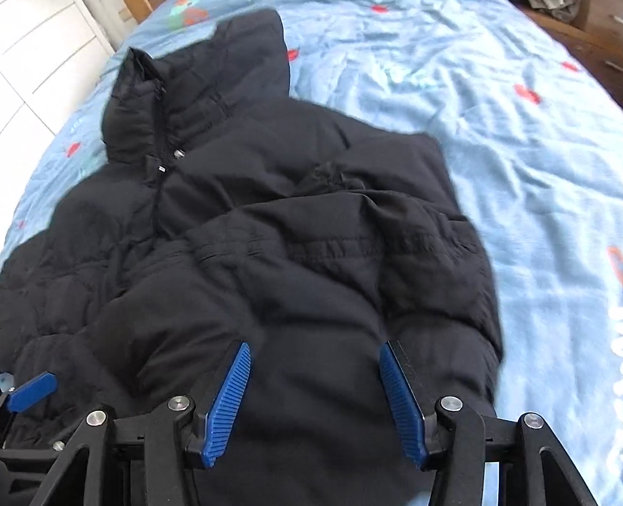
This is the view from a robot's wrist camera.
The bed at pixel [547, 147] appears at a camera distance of 21.8 cm.
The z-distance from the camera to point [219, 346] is 12.3 cm.
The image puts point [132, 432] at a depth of 6.1 cm.
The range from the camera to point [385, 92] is 30.1 cm.
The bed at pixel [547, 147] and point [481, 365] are 26.1 cm apart.
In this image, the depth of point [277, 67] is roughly 29.4 cm.
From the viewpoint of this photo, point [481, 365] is 10.8 cm away.
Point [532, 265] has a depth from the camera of 18.0 cm.
